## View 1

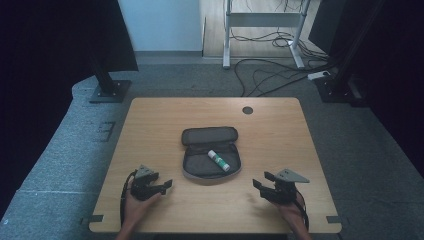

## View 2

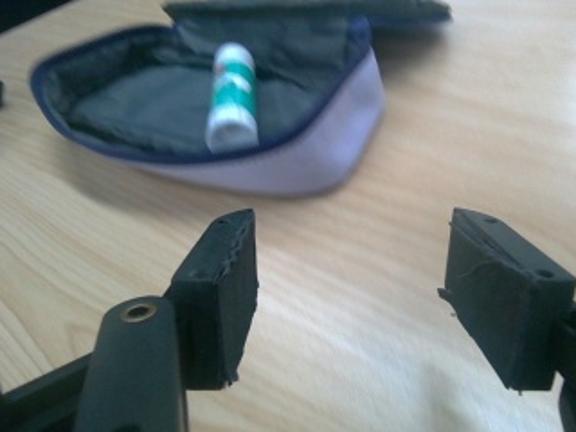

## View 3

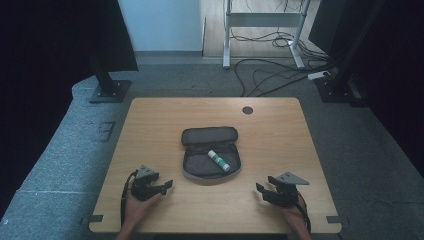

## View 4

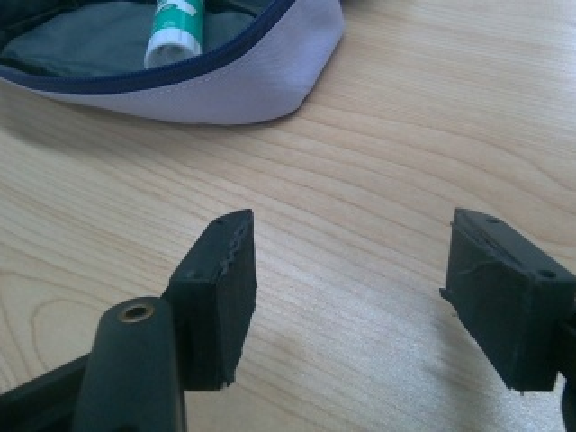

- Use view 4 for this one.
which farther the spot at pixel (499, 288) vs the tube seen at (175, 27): the tube seen at (175, 27)
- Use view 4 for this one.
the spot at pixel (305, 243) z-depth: 0.137 m
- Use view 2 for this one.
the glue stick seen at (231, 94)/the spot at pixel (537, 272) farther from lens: the glue stick seen at (231, 94)
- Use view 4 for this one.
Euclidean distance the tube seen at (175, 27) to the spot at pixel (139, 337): 0.167 m
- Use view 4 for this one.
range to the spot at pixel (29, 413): 0.061 m
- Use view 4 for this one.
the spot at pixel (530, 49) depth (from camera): 0.177 m
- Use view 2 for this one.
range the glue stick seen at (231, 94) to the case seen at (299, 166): 0.066 m
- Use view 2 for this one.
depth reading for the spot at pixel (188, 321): 0.072 m
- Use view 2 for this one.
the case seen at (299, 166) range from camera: 0.178 m
